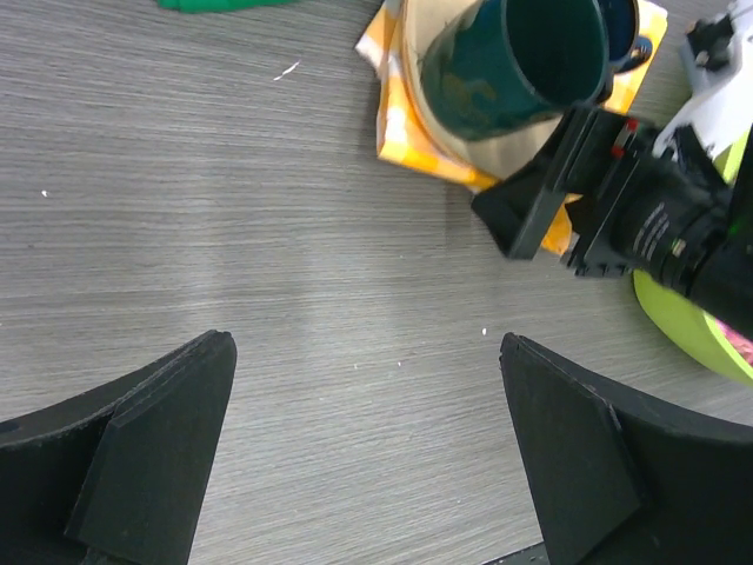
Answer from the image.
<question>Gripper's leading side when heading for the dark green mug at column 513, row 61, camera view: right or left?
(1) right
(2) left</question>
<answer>(1) right</answer>
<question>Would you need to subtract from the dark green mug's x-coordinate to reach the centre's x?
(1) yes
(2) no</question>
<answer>(1) yes</answer>
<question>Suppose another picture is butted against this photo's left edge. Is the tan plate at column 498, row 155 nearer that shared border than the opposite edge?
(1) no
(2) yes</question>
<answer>(1) no</answer>
